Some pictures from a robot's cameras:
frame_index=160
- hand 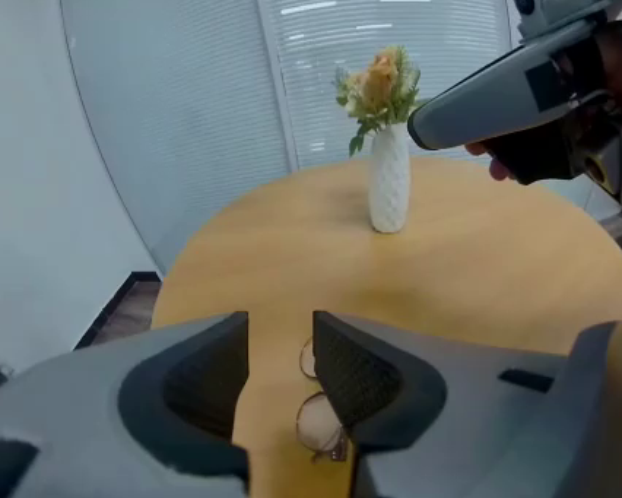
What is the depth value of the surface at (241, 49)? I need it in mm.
Around 608 millimetres.
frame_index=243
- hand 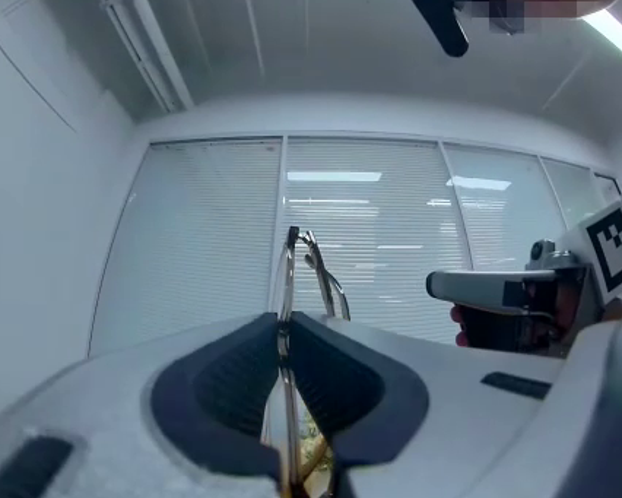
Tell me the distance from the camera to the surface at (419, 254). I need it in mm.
Its depth is about 1151 millimetres.
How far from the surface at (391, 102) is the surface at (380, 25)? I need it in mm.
Roughly 843 millimetres.
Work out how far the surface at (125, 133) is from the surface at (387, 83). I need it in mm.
Just about 2238 millimetres.
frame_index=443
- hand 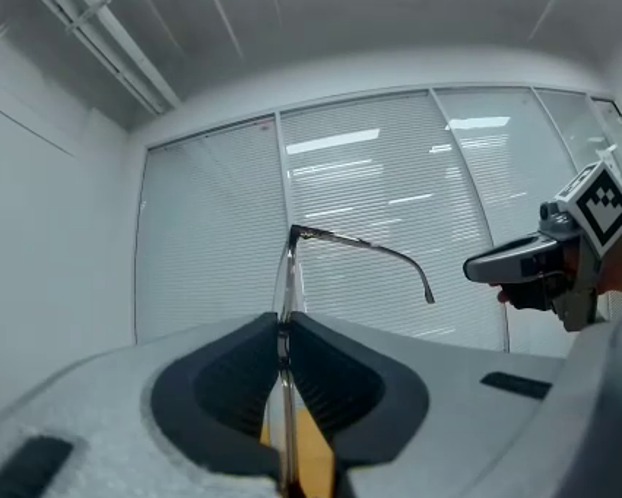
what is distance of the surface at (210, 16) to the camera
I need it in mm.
1157 millimetres from the camera.
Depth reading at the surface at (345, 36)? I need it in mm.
1306 millimetres, roughly.
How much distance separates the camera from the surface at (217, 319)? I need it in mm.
The depth is 1139 millimetres.
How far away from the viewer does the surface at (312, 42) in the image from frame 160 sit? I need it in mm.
The depth is 607 millimetres.
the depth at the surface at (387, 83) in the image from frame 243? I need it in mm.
1497 millimetres or so.
